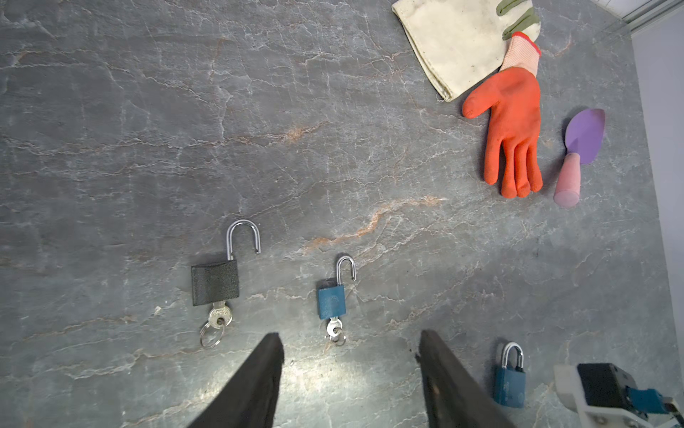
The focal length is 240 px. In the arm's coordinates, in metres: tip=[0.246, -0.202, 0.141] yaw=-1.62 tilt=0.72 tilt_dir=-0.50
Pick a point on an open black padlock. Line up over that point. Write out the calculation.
Open black padlock: pixel (214, 284)
Where the gripper would land: (291, 297)
Error right in the image ≈ -0.060 m
Error up in the image ≈ 0.014 m
Image right, in the arm's axes = (cos(yaw), sin(yaw)) = (cos(-1.62), sin(-1.62)) = (-0.049, -0.999)
Image up, in the arm's axes = (-sin(yaw), cos(yaw)) = (0.999, -0.049)
Move = error right × image right + error up × image up = -0.060 × (-0.049, -0.999) + 0.014 × (0.999, -0.049) = (0.017, 0.059) m
Target = tip + move = (0.246, -0.202) + (0.017, 0.059) = (0.263, -0.143) m
Distance to move = √(0.017² + 0.059²) = 0.061 m
Lined up before moving (within 0.02 m)? 0.061 ≥ 0.02, so no
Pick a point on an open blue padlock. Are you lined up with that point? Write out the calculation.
Open blue padlock: pixel (331, 301)
Where the gripper would land: (291, 297)
Error right in the image ≈ 0.034 m
Error up in the image ≈ -0.004 m
Image right, in the arm's axes = (cos(yaw), sin(yaw)) = (cos(-1.62), sin(-1.62)) = (-0.049, -0.999)
Image up, in the arm's axes = (-sin(yaw), cos(yaw)) = (0.999, -0.049)
Move = error right × image right + error up × image up = 0.034 × (-0.049, -0.999) + (-0.004) × (0.999, -0.049) = (-0.006, -0.034) m
Target = tip + move = (0.246, -0.202) + (-0.006, -0.034) = (0.240, -0.236) m
Distance to move = √((-0.006)² + (-0.034)²) = 0.035 m
Lined up (within 0.02 m)? 0.035 ≥ 0.02, so no
